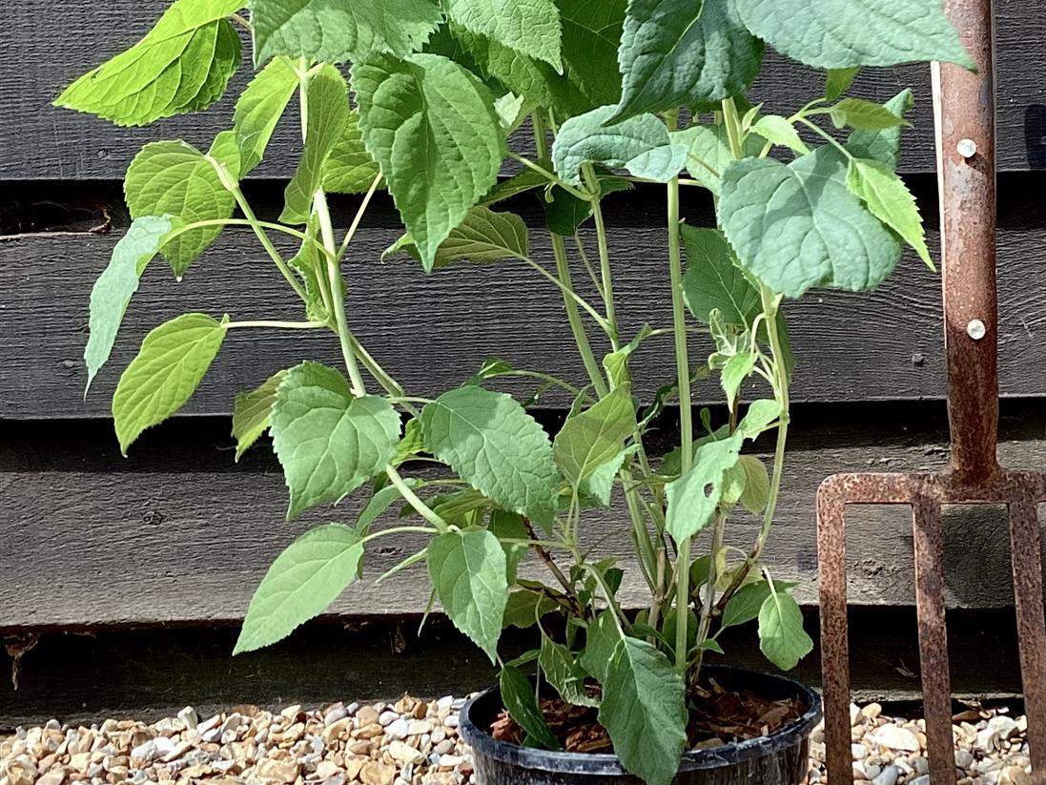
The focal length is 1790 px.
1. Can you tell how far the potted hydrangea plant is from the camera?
Roughly 104.7 centimeters.
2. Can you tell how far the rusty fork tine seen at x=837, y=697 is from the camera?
Roughly 118.5 centimeters.
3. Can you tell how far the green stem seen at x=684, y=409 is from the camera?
Roughly 102.5 centimeters.
